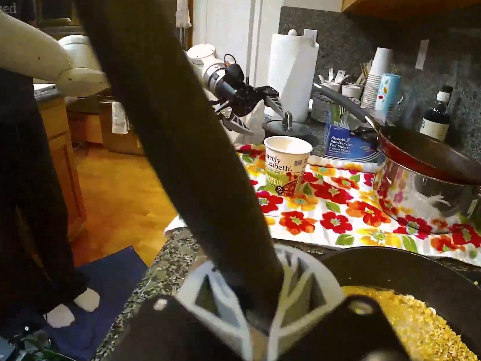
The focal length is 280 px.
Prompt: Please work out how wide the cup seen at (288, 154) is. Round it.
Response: 7 centimeters

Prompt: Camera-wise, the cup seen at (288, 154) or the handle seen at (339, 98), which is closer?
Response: the cup

